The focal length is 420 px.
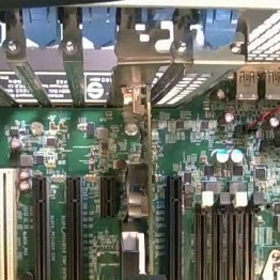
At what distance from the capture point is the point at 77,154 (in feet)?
0.86

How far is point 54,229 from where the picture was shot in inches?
10.08

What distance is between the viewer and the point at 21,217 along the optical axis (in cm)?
25.4

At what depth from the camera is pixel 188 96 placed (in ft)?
0.77

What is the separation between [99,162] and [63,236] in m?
0.05

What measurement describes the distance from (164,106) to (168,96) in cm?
4.0

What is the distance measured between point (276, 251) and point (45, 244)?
0.483ft

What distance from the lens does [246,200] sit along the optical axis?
0.25 metres

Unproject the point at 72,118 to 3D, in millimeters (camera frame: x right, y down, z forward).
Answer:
(-43, -13, 264)

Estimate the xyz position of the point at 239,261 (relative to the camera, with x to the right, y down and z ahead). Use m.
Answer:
(0.063, 0.078, 0.266)

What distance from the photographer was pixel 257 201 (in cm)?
25.3

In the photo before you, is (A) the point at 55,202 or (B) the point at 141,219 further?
(A) the point at 55,202

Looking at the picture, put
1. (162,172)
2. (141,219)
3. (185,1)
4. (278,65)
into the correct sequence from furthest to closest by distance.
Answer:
(162,172) → (278,65) → (141,219) → (185,1)

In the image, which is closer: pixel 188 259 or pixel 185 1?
pixel 185 1

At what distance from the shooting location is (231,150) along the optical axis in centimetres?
27.0

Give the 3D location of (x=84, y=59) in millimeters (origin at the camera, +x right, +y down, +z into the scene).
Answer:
(-22, -32, 173)

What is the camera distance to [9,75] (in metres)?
0.18

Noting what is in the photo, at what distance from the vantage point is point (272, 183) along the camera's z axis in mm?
275

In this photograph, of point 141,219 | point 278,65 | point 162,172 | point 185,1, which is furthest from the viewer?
point 162,172

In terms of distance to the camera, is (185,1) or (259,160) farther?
(259,160)

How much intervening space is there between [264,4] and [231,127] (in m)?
0.16

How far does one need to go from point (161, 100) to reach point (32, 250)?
12.1 cm

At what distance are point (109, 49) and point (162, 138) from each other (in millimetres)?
106
